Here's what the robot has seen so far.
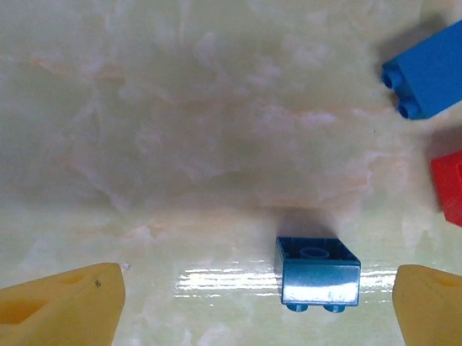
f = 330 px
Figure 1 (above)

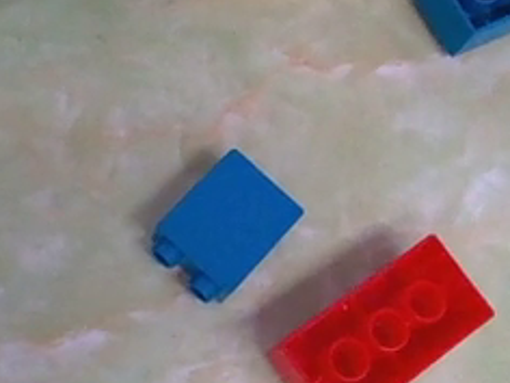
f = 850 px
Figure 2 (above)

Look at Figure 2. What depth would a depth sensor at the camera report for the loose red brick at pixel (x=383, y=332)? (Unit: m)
Somewhere near 0.262m.

